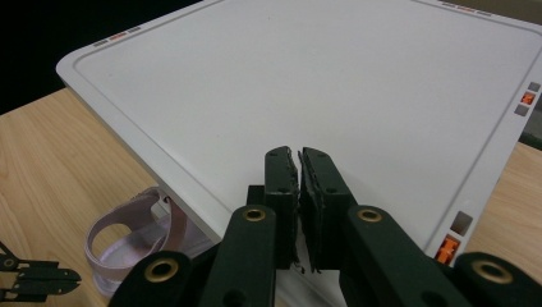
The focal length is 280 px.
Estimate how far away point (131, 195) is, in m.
0.314
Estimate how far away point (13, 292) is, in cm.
19.0
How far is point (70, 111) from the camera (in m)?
0.417
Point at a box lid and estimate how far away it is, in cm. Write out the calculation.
Pixel: (331, 96)
Endpoints: (88, 104), (519, 134)
Size in pixels = √((519 − 88)² + (134 − 104)²) = 432 px
Actual size ≈ 21.2 cm
Depth = focal length × actual size / size in pixels = 280 × 21.2 / 432 = 13.7 cm
